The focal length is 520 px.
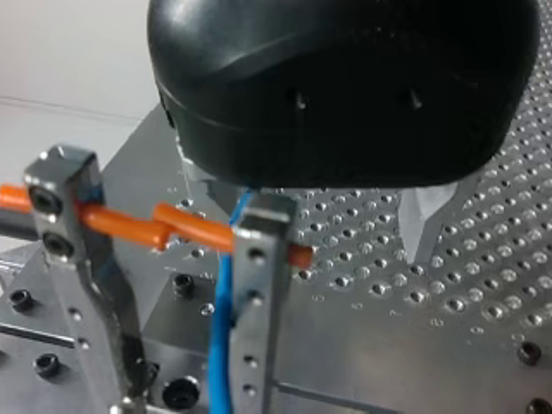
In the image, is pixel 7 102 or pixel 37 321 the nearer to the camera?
pixel 37 321

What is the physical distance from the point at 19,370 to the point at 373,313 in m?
0.17

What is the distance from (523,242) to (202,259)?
19.2 cm

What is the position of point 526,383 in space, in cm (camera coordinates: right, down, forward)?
(11.6, 8.2, 23.8)

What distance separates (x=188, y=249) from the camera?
29.1 centimetres

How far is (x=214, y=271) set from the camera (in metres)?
0.28

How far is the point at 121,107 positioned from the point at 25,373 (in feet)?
4.82

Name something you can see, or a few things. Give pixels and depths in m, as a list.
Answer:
- post [69, 226]: 0.063 m

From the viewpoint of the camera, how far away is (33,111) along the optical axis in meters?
1.67

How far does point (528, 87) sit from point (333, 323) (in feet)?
1.12

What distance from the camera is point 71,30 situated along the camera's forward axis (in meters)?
1.47

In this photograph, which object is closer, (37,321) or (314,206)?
(37,321)

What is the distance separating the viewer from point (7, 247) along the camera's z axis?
1.28m

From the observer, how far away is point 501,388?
236mm

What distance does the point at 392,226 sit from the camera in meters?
0.32

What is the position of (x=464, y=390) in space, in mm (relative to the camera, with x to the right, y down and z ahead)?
(85, 83, 233)

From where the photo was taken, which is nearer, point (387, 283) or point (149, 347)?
point (149, 347)

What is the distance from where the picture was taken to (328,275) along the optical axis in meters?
0.28
